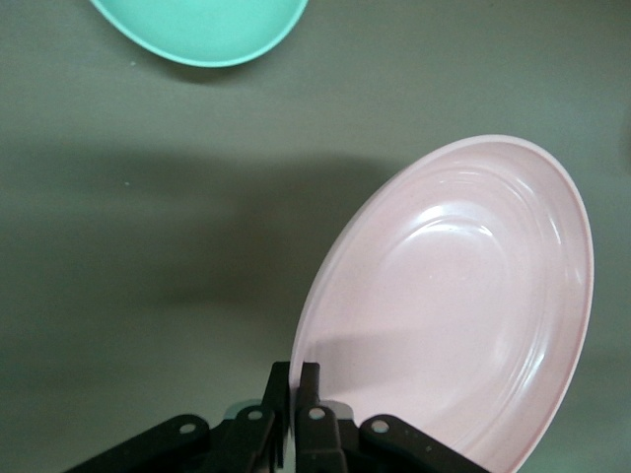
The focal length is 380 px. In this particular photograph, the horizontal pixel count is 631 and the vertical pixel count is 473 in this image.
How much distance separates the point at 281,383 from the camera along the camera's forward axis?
0.463ft

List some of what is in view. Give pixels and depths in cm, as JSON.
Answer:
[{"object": "pink plate", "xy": [462, 304], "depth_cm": 20.4}]

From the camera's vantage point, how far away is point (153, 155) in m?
0.277

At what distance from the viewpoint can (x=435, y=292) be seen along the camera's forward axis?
0.193 metres

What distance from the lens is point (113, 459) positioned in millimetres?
96

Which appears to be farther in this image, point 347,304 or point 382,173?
point 382,173

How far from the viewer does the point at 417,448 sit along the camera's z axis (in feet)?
0.324

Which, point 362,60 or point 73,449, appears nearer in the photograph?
point 362,60

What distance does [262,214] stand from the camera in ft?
1.042

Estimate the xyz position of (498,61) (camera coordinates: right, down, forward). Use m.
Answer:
(0.164, -0.164, 0.345)

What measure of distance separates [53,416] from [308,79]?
1.122ft

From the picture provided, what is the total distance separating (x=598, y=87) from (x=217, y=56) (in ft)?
1.273

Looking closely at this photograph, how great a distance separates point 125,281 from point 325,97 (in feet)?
0.704

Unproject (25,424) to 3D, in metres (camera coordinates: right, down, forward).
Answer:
(-0.236, 0.148, 0.306)

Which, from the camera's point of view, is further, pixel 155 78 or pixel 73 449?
pixel 73 449

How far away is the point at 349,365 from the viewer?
0.572ft

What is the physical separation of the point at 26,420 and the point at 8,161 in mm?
207

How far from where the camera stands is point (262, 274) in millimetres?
334
